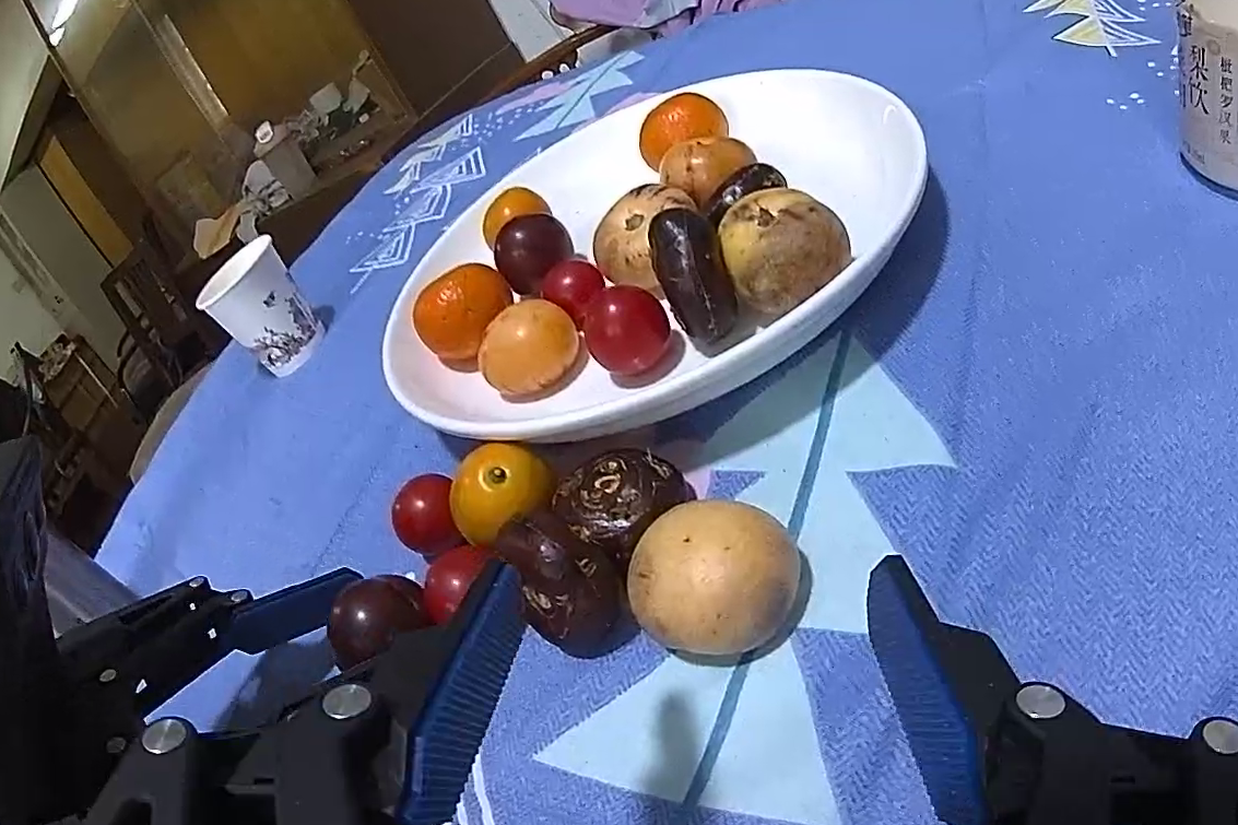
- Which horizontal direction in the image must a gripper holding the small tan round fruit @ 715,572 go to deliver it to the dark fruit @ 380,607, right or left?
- left
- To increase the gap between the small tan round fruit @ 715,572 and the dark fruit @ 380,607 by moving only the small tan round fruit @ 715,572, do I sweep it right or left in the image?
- right
